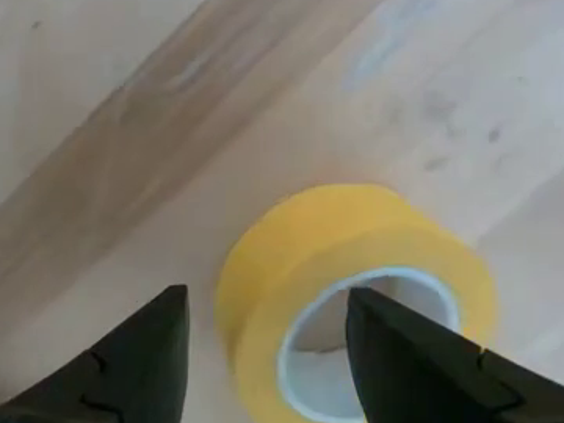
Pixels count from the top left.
From where the picture was taken, the yellow tape near x=306, y=251 is about 10.5 centimeters away.
The spot at pixel x=426, y=400 lies at roughly 7.5 centimeters from the camera.
From the lens, the spot at pixel x=461, y=364 is about 7.3 centimeters away.
In camera coordinates, the spot at pixel x=453, y=35 has a depth of 12.2 centimeters.
